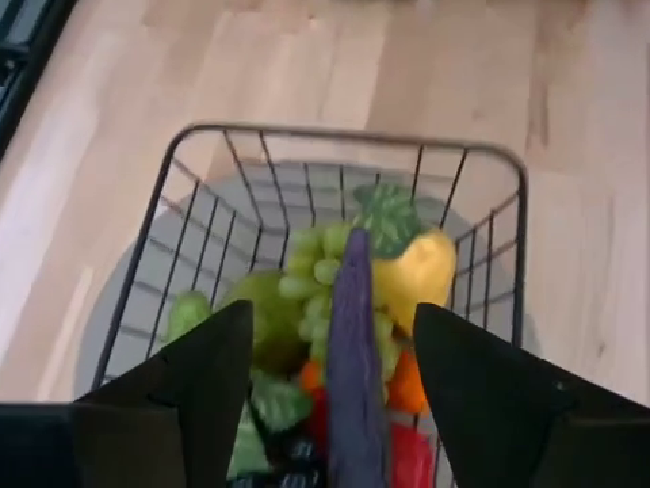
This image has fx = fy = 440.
Give me the depth of the basket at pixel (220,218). In inches, please. Don't use digits.
Answer: seventeen inches
Would the hand remain short of the purple eggplant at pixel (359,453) following a 2.5 inches forward move along its axis? Write 1 for yes and 0 for no.
Answer: 1
how about the purple eggplant, up or down from the tool axis in the gripper cam?
Answer: down
How far left/right must the TCP travel to sit in line with the purple eggplant in inches? Don't use digits.
Answer: one inch to the right
